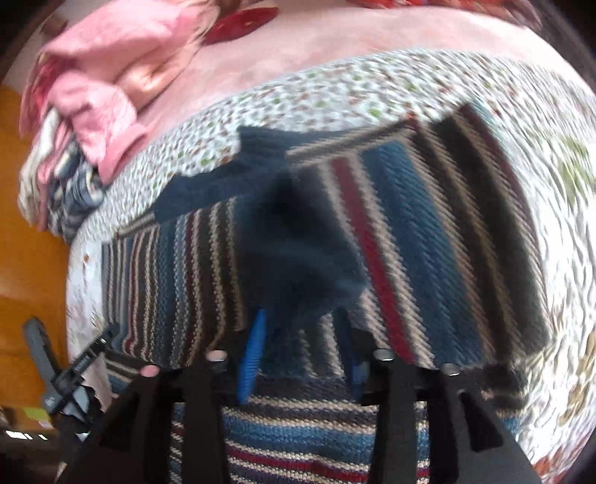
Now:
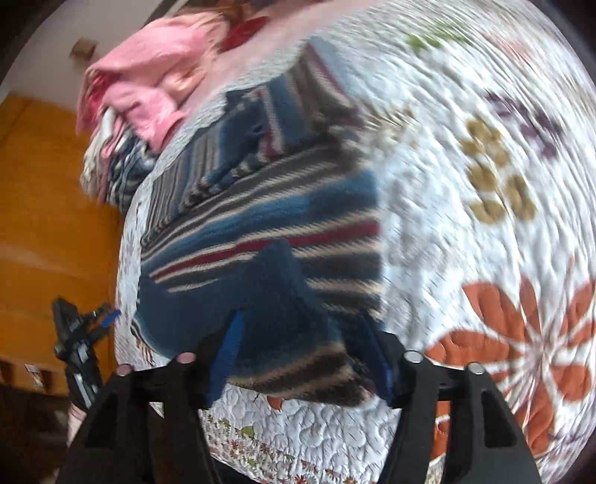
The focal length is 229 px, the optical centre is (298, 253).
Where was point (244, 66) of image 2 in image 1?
[250, 71]
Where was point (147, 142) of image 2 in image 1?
[94, 166]
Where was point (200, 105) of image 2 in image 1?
[172, 120]
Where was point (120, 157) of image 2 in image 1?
[61, 183]
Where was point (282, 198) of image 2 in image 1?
hidden
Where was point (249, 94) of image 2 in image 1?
[301, 149]
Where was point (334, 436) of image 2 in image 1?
out of view
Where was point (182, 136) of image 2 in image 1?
[144, 171]
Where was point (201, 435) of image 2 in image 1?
on the gripper
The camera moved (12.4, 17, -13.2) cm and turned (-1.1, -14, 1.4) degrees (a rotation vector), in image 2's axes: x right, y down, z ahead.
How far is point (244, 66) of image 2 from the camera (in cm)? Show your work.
Same point in image 1: (250, 71)
Lens distortion: too large to triangulate
Depth by eye ≈ 42.7 cm
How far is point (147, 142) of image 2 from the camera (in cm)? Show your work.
Same point in image 1: (94, 166)
Lens distortion: too large to triangulate
Depth by eye ≈ 57.0 cm
